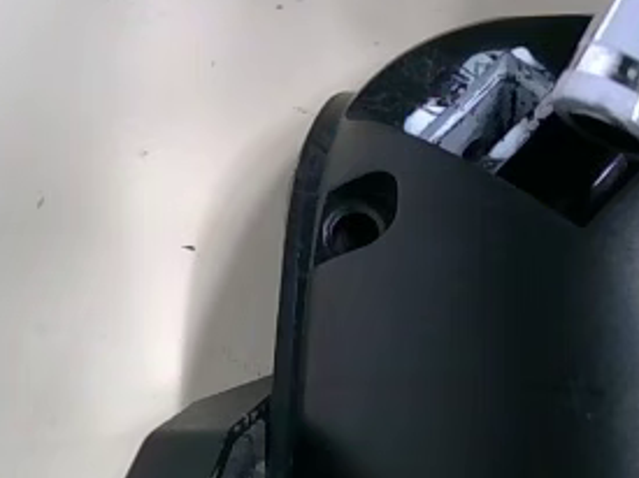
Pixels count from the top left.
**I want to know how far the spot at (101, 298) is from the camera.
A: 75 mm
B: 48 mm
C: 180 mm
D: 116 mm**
D

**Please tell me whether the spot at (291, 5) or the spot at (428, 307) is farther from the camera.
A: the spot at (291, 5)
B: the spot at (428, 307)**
A

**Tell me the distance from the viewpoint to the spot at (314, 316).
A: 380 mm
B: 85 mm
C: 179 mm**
B

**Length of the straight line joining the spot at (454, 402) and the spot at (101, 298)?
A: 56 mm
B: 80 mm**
A

